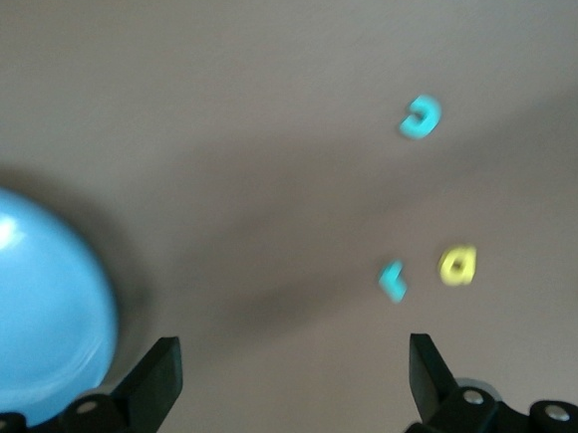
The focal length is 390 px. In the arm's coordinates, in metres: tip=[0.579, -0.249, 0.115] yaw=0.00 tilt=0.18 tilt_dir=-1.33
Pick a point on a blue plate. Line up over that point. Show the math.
Blue plate: pixel (58, 314)
Going straight down, the gripper lands at: (300, 236)
Gap right in the image ~ -0.183 m
Gap up in the image ~ -0.052 m
Image right, in the arm's axes = (cos(yaw), sin(yaw)) = (cos(0.00), sin(0.00)) = (1.000, 0.000)
Image up, in the arm's axes = (-sin(yaw), cos(yaw)) = (0.000, 1.000)
Move = gap right * image right + gap up * image up = -0.183 * (1.000, 0.000) + (-0.052) * (0.000, 1.000) = (-0.183, -0.052) m
New position = tip + move = (0.579, -0.249) + (-0.183, -0.052) = (0.396, -0.301) m
Distance to move = sqrt((-0.183)**2 + (-0.052)**2) = 0.190 m
Lined up before the move (within 0.02 m)? 0.190 >= 0.02, so no
